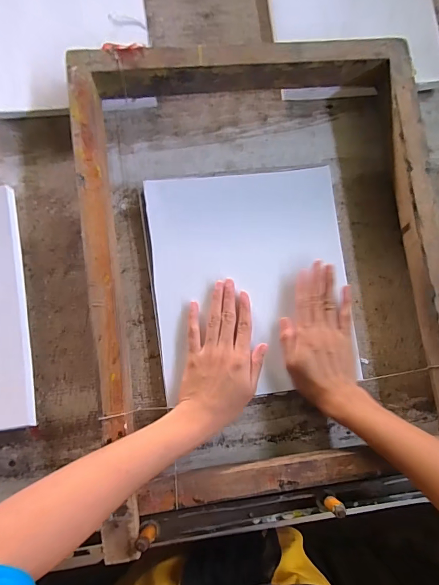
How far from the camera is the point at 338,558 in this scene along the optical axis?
3.026ft

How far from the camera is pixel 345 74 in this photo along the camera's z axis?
488mm

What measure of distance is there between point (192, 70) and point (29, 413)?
0.430 m

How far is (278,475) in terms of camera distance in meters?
0.342

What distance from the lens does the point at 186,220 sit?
0.459m

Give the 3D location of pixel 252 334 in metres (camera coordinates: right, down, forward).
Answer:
(0.040, 0.053, 0.429)

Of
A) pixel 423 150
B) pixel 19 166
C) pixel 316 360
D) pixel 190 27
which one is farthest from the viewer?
pixel 190 27

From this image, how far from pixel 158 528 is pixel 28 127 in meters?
0.487

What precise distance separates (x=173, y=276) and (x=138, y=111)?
217mm

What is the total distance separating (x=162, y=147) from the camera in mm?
500

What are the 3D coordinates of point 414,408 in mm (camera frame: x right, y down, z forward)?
(234, 141, 407)

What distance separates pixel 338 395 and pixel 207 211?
266 mm

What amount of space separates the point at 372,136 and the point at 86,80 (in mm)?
347

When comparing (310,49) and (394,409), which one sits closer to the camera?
(394,409)

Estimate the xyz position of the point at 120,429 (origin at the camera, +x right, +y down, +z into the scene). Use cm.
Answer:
(-9.9, 13.9, 35.6)

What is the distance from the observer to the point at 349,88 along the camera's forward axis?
51.3cm

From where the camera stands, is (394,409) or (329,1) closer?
(394,409)

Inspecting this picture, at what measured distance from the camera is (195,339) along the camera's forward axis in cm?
40.6

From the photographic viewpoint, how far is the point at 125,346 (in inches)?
15.50

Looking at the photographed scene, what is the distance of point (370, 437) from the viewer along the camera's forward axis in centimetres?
33.1

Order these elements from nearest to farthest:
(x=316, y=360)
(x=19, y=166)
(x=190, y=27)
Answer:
1. (x=316, y=360)
2. (x=19, y=166)
3. (x=190, y=27)

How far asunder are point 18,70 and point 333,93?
385mm

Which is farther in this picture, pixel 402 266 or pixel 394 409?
pixel 402 266
